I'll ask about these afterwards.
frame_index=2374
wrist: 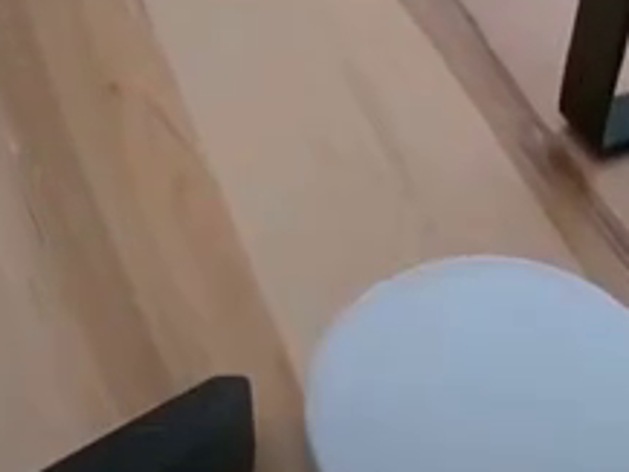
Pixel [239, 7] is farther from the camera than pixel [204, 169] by 2.8 centimetres.
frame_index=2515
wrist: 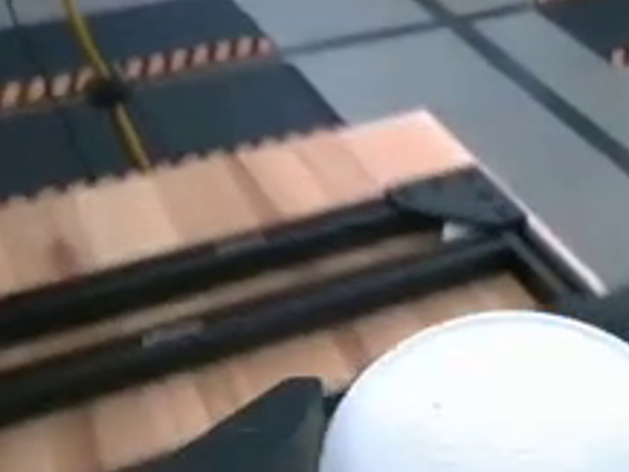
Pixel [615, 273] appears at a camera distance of 189.1 centimetres.
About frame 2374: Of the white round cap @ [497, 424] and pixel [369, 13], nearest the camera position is the white round cap @ [497, 424].
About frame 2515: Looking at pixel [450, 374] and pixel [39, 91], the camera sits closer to pixel [450, 374].
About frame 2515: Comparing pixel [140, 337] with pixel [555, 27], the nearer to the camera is pixel [140, 337].
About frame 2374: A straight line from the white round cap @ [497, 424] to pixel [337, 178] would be 4.9 centimetres long.
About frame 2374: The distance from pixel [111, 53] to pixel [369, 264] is 6.5 centimetres.
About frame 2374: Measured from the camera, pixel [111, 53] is 16.6 centimetres away.
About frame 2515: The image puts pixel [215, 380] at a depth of 46.0 centimetres.
